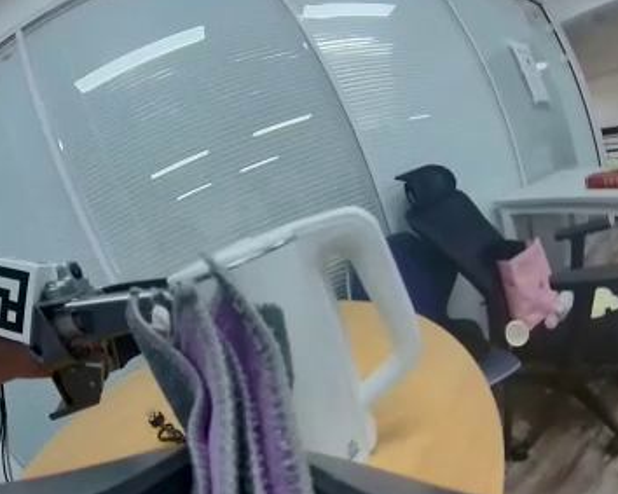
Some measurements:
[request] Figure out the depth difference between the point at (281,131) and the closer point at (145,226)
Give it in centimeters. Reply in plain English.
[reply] 18 cm.
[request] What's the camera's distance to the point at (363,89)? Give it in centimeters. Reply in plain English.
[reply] Close to 113 cm.
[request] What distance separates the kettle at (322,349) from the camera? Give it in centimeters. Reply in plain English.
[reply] Its depth is about 20 cm.
